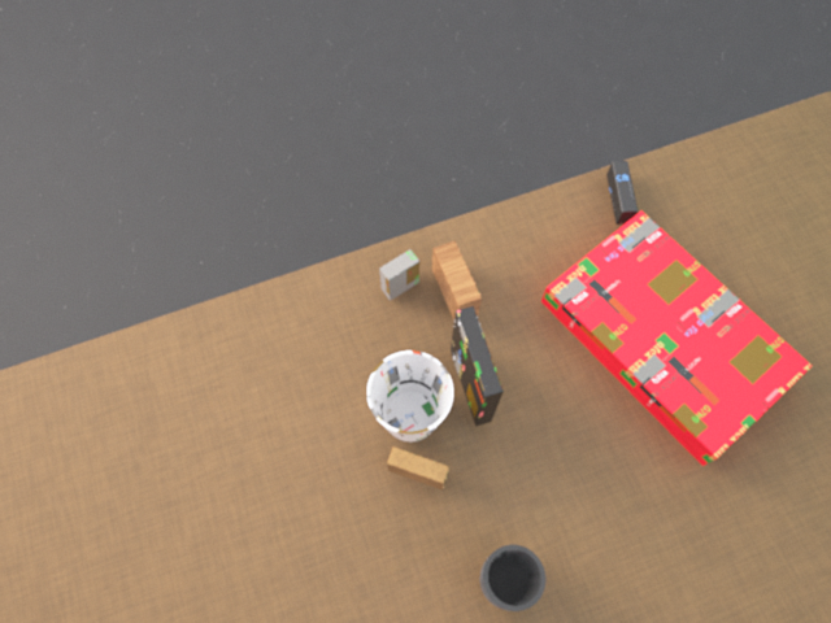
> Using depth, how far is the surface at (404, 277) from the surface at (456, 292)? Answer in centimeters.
approximately 5.8 cm
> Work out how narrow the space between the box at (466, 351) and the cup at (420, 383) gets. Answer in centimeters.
approximately 2.0 cm
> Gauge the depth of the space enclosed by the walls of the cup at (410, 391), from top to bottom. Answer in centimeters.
approximately 8.0 cm
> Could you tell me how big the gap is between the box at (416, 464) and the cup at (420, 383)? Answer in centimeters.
approximately 1.0 cm
